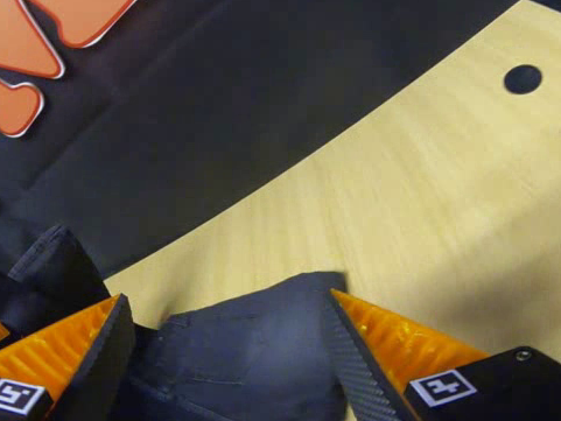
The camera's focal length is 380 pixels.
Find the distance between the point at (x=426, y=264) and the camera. 36.7 cm.
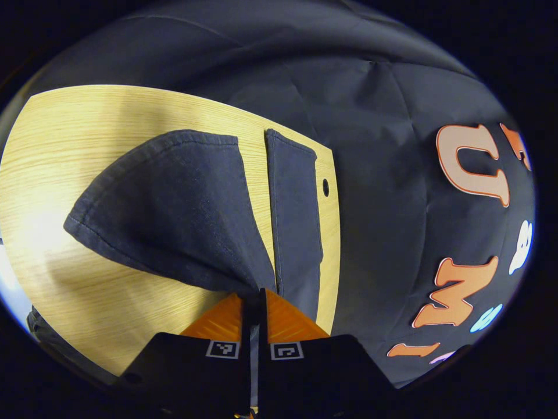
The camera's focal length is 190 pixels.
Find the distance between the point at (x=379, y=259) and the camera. 66.4 cm.
